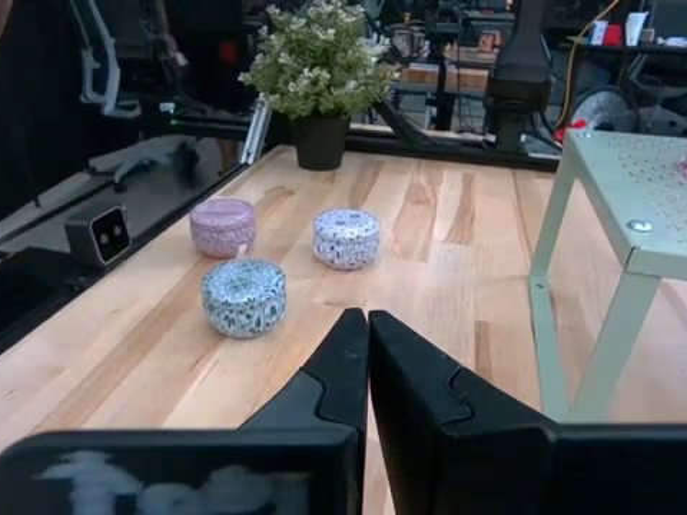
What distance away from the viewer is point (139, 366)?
0.31 meters

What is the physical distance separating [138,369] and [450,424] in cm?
30.1

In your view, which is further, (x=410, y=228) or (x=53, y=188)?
(x=53, y=188)

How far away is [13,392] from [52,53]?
316.7cm

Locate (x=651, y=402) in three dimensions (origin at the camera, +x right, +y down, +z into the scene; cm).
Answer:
(20.0, 9.5, 30.6)

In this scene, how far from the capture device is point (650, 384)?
32.1 cm

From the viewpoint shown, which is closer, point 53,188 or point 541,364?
point 541,364

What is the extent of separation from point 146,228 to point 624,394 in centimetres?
45.6

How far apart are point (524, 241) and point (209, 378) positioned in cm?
35.6

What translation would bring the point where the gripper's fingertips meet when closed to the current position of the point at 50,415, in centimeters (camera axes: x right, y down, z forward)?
(-18.5, 7.7, 16.6)

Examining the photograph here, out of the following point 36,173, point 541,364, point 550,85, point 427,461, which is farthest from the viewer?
point 36,173

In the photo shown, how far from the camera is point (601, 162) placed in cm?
30.2

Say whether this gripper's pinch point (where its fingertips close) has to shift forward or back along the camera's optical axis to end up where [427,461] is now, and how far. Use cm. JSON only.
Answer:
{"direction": "back", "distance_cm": 4.2}

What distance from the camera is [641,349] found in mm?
353

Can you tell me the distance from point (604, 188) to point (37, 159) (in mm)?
3148

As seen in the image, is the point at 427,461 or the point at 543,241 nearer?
the point at 427,461

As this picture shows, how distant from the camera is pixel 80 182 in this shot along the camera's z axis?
3030 mm

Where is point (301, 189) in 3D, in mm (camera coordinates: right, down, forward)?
(-56, -89, 614)

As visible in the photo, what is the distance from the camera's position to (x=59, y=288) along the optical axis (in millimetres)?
389

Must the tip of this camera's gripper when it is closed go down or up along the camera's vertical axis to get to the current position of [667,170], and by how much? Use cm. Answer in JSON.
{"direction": "up", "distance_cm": 7.2}

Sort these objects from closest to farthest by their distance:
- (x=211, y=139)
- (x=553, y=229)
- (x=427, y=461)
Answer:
1. (x=427, y=461)
2. (x=553, y=229)
3. (x=211, y=139)

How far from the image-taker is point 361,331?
0.302 ft

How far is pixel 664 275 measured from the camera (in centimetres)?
19.9

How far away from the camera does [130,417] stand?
278 mm

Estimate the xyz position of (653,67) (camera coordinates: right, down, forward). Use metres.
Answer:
(2.339, -1.432, 3.560)

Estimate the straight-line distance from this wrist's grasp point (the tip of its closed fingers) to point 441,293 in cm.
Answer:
31.2

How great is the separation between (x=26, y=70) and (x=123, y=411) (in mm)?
2999
